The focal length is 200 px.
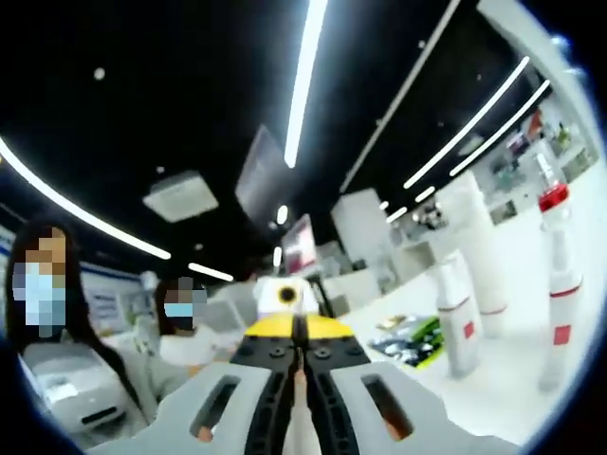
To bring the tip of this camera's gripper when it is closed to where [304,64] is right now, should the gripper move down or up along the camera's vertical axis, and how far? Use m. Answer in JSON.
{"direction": "up", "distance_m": 1.529}

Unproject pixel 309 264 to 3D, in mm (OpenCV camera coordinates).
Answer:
(40, 170, 892)

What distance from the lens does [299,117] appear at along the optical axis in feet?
6.732

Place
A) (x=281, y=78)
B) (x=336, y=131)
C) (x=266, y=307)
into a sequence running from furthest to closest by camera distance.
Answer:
(x=336, y=131) > (x=281, y=78) > (x=266, y=307)

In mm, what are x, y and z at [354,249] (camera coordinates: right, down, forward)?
(1301, 557, 4780)

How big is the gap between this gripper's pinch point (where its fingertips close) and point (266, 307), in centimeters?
14.1

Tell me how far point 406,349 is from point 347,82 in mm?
2851

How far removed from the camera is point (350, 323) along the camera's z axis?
19.59 inches

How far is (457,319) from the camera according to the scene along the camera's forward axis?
0.389 ft

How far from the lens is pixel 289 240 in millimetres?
1084

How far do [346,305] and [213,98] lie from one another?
2.768 m

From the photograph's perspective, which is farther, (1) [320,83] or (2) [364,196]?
(2) [364,196]

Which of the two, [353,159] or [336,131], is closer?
[336,131]

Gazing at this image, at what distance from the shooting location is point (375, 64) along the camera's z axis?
1848 mm

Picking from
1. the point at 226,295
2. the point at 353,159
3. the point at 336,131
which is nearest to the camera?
the point at 226,295

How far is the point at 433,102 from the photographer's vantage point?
2.491 metres

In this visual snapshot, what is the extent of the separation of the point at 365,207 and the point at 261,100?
3.571 metres

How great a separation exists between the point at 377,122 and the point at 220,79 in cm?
249.7

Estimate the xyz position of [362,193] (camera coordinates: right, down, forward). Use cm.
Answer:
(158.4, -84.6, 494.8)

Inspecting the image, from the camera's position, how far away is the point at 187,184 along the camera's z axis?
248.7 centimetres

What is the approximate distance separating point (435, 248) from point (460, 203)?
9.656 ft

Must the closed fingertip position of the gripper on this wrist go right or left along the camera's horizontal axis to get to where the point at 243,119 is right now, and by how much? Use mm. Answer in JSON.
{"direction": "left", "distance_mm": 754}

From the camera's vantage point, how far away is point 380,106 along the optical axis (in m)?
2.599

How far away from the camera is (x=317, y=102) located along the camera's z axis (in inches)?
93.36

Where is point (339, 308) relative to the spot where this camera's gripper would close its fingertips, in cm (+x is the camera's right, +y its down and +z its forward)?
(39.3, 80.8, 185.8)

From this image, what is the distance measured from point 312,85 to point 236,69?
976mm

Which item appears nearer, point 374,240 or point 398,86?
point 398,86
